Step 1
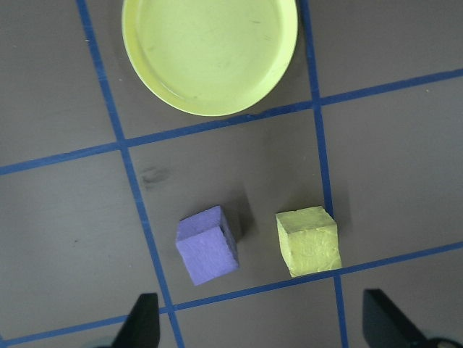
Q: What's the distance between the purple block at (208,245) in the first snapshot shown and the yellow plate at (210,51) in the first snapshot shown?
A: 8.9 in.
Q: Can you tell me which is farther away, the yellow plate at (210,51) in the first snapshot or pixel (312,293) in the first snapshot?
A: Pixel (312,293) in the first snapshot.
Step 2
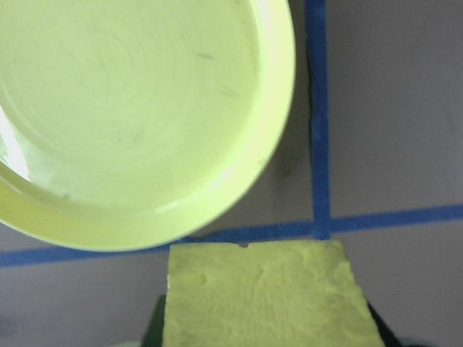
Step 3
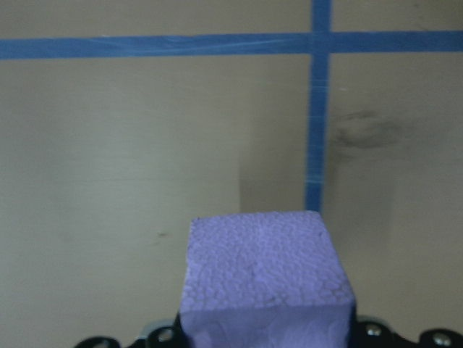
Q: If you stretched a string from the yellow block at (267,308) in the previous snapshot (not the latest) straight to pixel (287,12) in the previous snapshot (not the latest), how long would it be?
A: 5.3 in.
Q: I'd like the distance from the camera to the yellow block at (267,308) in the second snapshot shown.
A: 5.1 in.
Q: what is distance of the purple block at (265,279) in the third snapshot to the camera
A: 4.8 in.
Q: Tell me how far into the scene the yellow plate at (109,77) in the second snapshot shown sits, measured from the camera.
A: 8.2 in.
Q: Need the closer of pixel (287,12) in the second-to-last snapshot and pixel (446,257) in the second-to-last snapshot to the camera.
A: Pixel (287,12) in the second-to-last snapshot.
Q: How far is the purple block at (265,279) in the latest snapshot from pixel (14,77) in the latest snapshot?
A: 6.7 in.
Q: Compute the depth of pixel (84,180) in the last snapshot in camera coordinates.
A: 7.9 in.
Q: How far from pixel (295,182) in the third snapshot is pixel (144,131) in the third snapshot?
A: 3.6 in.
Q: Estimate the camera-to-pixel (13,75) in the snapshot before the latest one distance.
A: 8.1 in.
